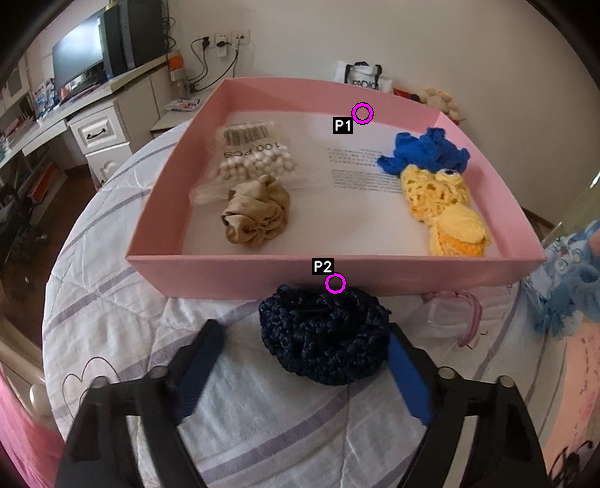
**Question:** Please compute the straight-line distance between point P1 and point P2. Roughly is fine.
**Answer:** 27 cm

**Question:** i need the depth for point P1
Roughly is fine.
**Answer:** Estimated at 27 cm.

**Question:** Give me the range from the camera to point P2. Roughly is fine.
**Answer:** Maybe 12 cm.

